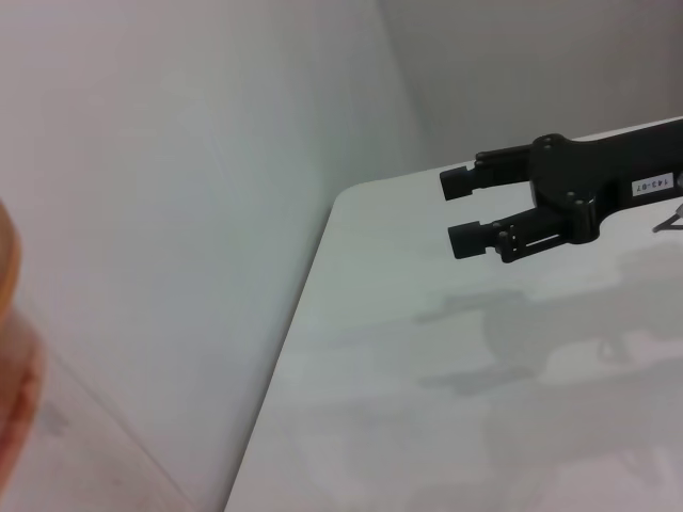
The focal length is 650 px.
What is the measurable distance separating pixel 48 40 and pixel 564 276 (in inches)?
13.68

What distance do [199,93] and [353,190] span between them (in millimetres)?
244

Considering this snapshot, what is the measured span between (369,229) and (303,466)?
244mm

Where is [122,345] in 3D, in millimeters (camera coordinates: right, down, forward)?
(-110, 45, 341)

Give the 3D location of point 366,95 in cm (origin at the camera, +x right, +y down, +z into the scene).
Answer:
(4.0, -19.8, 78.7)

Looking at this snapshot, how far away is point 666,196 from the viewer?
0.31m

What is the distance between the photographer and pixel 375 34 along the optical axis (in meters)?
0.78

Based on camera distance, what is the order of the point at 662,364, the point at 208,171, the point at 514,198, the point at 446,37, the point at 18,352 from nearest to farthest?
the point at 18,352
the point at 662,364
the point at 208,171
the point at 514,198
the point at 446,37

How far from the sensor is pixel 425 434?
384mm

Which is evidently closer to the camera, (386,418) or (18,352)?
(18,352)

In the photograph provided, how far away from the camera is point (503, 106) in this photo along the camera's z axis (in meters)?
0.84

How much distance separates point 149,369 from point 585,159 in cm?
25.2

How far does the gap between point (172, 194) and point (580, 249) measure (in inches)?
11.31

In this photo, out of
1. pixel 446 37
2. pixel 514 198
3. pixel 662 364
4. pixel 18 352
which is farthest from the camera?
pixel 446 37

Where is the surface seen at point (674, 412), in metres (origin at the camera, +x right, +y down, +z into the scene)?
(0.181, 0.081, 0.347)

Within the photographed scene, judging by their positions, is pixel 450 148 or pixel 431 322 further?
pixel 450 148

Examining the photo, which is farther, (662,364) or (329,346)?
(329,346)

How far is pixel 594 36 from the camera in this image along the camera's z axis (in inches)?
30.41

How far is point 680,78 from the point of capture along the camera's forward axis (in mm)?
794

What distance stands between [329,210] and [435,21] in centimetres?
30.2

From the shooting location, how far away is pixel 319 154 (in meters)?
0.63

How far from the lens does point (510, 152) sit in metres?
0.34

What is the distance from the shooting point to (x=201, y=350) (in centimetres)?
40.7
